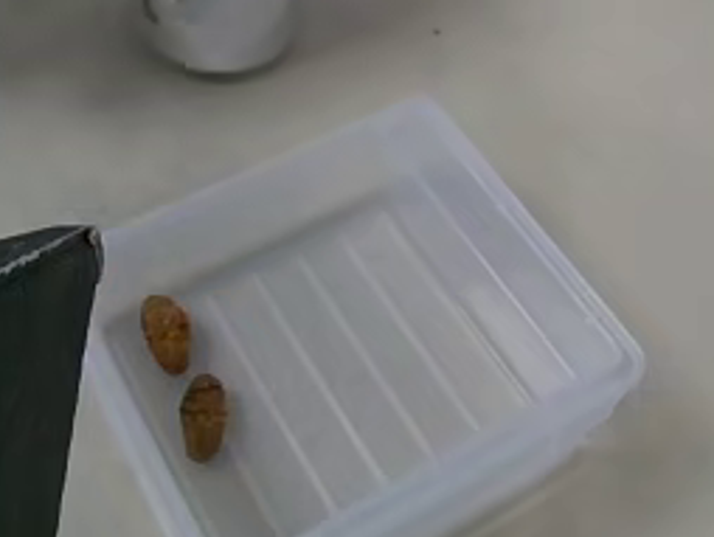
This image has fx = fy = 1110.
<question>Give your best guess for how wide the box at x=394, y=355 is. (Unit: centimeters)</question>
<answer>11.7 centimeters.</answer>
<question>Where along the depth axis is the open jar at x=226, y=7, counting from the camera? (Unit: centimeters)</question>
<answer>31.2 centimeters.</answer>
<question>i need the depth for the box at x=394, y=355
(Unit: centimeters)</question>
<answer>26.9 centimeters.</answer>
